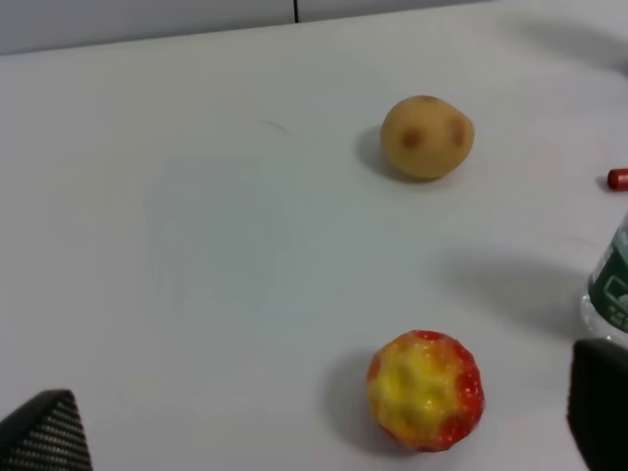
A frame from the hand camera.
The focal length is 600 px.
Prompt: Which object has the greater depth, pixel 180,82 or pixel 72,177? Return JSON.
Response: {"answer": "pixel 180,82"}

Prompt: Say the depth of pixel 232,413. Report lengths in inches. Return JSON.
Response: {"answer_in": 14.5}

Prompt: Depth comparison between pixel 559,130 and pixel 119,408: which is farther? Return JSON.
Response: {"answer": "pixel 559,130"}

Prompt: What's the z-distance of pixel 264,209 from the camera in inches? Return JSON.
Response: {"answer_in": 18.9}

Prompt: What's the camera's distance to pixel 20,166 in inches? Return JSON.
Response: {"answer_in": 20.3}

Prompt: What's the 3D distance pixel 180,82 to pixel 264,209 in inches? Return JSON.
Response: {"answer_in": 7.6}

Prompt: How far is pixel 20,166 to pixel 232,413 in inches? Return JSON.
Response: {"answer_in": 11.8}

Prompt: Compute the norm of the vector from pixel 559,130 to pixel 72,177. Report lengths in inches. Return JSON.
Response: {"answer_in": 16.8}

